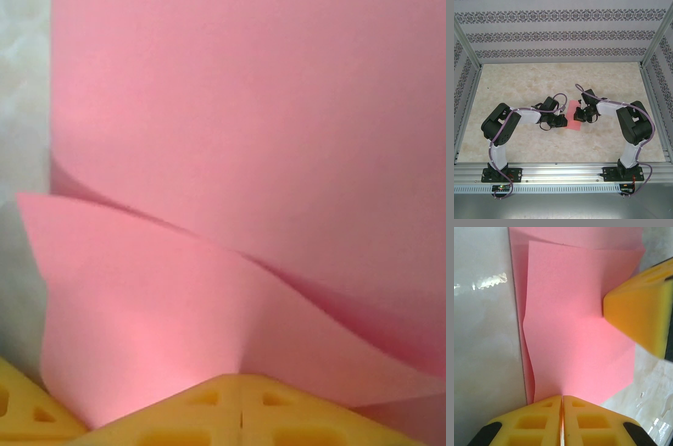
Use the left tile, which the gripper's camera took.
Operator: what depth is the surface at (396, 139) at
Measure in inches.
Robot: 2.5
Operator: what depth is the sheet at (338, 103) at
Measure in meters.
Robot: 0.065
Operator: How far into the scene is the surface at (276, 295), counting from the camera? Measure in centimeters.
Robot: 8.1
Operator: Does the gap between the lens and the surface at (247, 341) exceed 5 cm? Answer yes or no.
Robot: yes
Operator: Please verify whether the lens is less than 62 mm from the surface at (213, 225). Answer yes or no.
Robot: no
